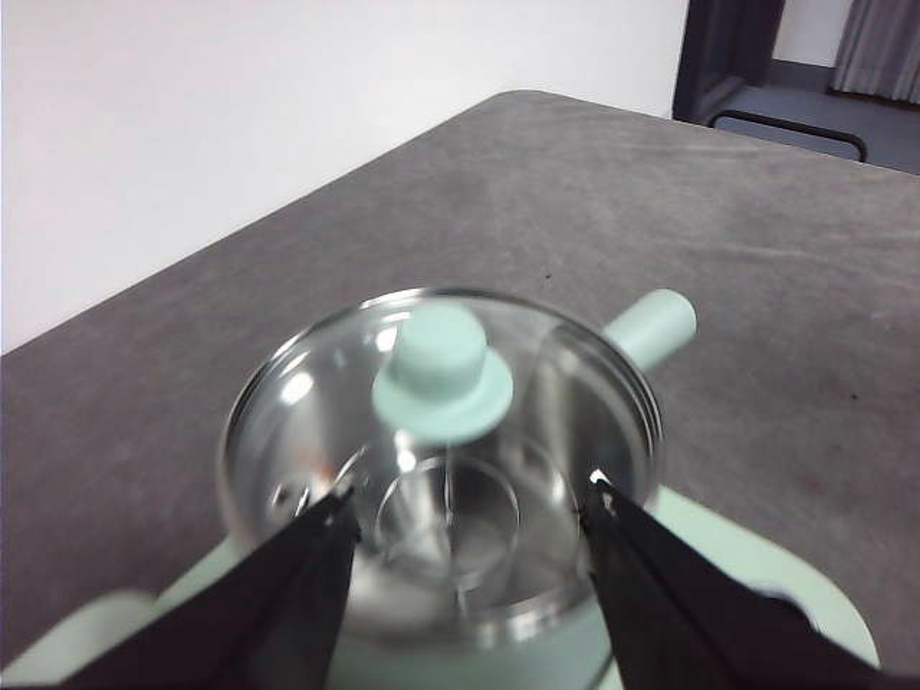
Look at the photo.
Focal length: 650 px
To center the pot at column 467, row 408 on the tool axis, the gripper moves 0.1 centimetres to the left and 2.4 centimetres down.
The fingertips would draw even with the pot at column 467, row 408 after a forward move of 8.0 centimetres.
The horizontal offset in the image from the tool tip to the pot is 0.1 centimetres to the left.
